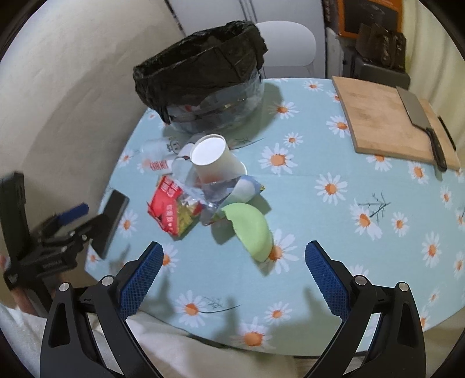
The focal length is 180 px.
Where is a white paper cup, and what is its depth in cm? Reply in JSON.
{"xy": [214, 162], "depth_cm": 22.2}
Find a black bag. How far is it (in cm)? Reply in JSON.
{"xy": [214, 59], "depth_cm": 19.8}
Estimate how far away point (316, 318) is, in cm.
18.0
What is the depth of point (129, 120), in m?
0.504
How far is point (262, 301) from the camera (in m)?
0.213
